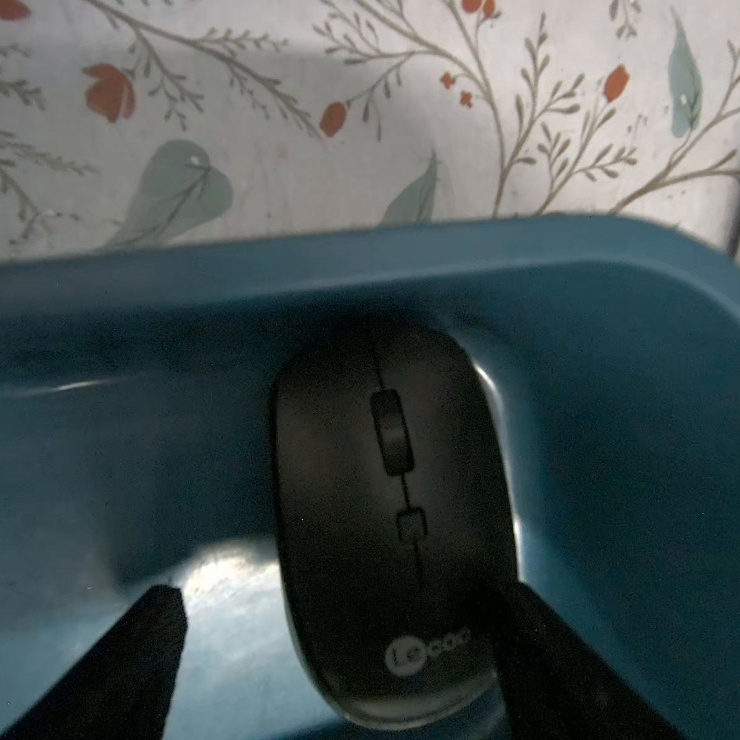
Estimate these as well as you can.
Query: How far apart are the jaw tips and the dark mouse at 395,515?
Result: 1.1 inches in a straight line.
